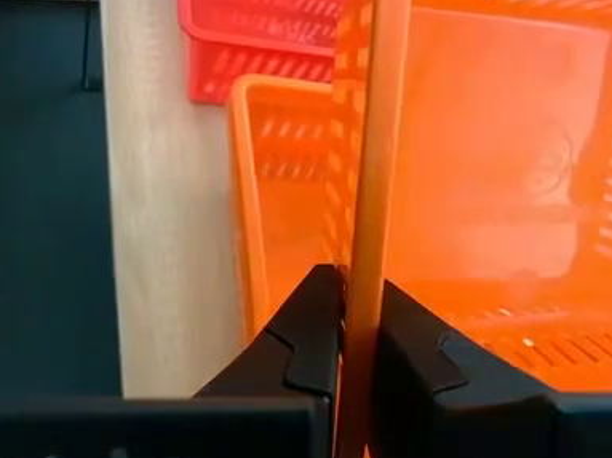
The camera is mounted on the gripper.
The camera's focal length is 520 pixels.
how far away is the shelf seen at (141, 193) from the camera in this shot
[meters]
Roughly 0.221 m from the viewpoint.

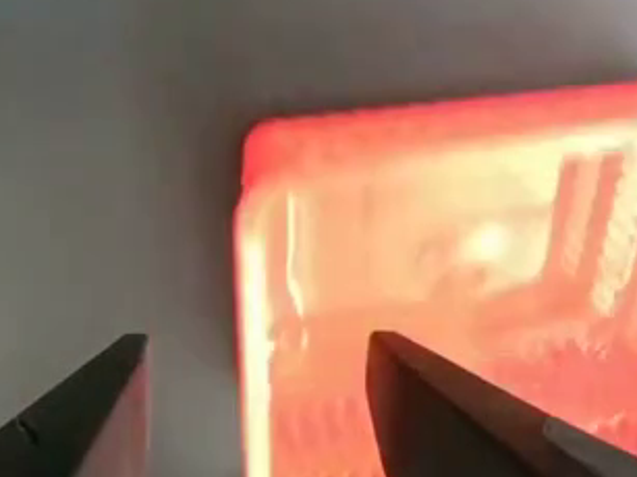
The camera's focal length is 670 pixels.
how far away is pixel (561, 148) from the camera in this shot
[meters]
Roughly 0.118 m from the viewpoint.

